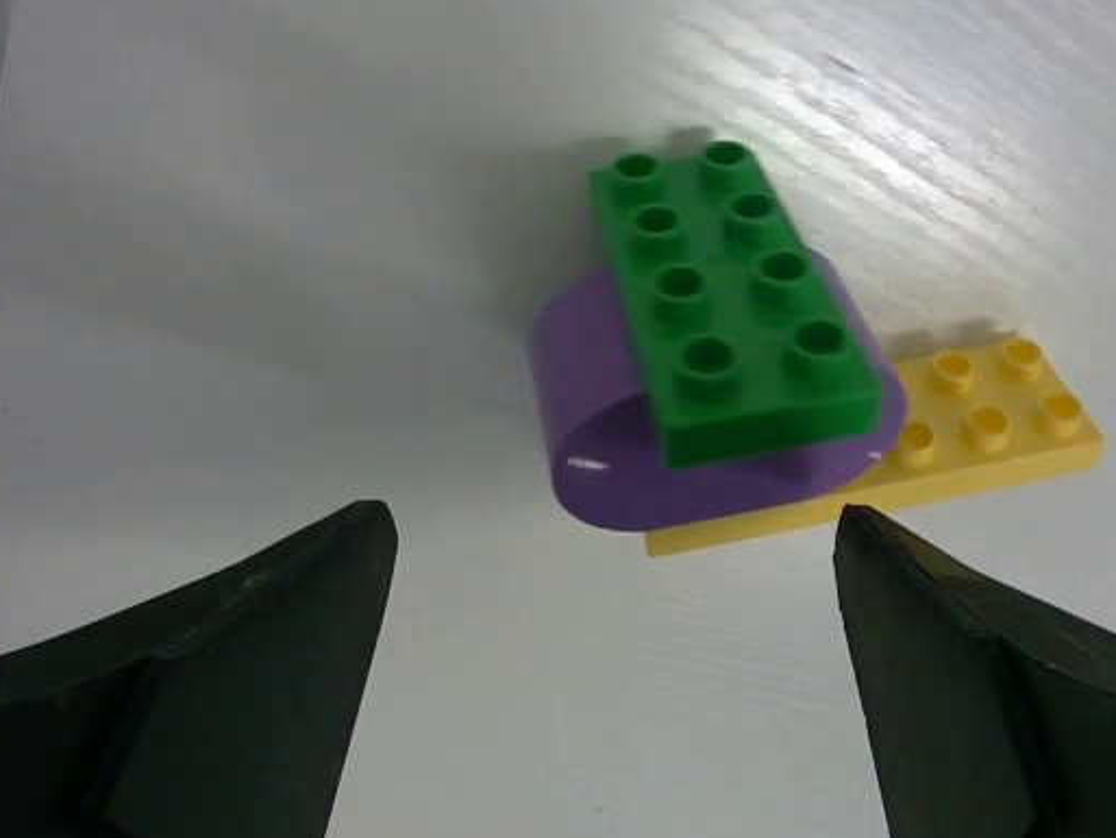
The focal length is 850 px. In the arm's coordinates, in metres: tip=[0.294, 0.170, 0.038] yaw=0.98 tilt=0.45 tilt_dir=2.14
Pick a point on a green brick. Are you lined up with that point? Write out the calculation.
Green brick: at (755, 366)
Spot straight below the gripper: (607, 512)
Offset right in the image ~ 0.020 m
Offset up in the image ~ 0.035 m
Image right, in the arm's axes = (cos(yaw), sin(yaw)) = (cos(0.98), sin(0.98)) = (0.557, 0.830)
Image up, in the arm's axes = (-sin(yaw), cos(yaw)) = (-0.830, 0.557)
Move = offset right * image right + offset up * image up = 0.020 * (0.557, 0.830) + 0.035 * (-0.830, 0.557) = (-0.018, 0.036) m
Target = tip + move = (0.294, 0.170) + (-0.018, 0.036) = (0.276, 0.206) m
Distance to move = sqrt((-0.018)**2 + 0.036**2) = 0.040 m
Lined up (within 0.02 m)? 0.040 >= 0.02, so no
